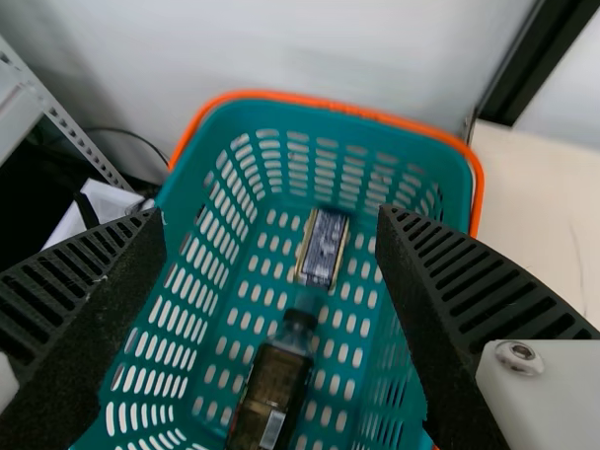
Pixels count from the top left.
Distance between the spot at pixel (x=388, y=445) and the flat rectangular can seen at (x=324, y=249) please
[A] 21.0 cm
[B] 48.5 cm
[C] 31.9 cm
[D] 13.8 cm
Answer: A
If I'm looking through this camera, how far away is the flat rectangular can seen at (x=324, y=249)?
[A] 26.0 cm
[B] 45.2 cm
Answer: B
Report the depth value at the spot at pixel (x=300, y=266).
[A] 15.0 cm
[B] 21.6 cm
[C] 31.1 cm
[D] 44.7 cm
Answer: D
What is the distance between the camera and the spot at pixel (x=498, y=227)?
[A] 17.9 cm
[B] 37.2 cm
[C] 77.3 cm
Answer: B
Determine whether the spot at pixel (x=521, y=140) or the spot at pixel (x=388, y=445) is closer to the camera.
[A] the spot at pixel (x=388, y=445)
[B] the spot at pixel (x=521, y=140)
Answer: A
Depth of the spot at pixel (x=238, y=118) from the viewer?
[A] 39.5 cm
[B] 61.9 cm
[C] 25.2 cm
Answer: A
